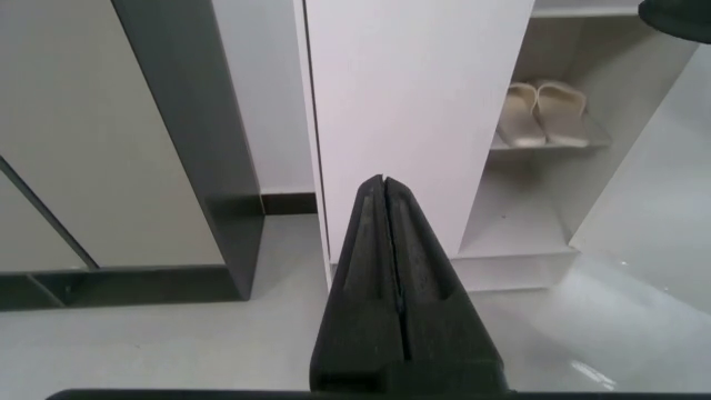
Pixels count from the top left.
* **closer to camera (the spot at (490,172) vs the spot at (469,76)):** The spot at (469,76)
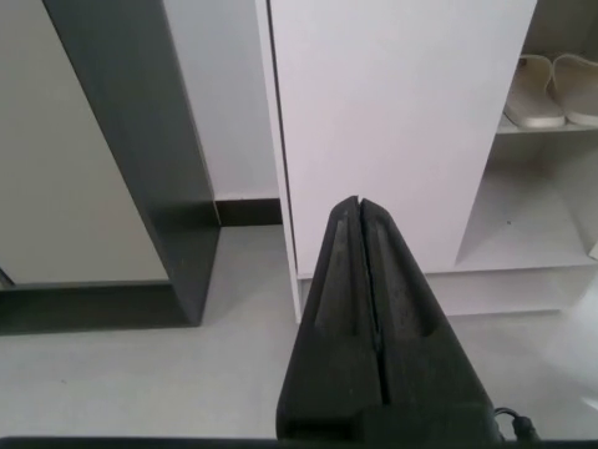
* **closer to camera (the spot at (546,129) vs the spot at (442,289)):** The spot at (546,129)
